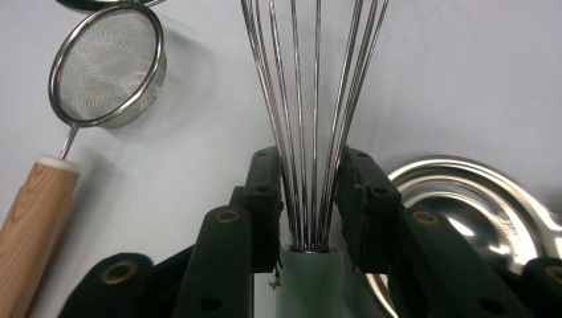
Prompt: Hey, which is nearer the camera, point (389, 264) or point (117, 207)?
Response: Point (389, 264).

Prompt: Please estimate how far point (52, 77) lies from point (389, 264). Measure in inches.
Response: 7.0 inches.

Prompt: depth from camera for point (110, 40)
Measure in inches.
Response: 6.3 inches.

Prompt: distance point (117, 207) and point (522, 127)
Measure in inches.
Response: 7.8 inches.

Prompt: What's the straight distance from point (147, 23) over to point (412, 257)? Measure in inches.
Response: 6.2 inches.

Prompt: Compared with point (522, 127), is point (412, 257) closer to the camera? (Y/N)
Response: Y.

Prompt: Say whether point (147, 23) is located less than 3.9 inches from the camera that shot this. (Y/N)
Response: N.

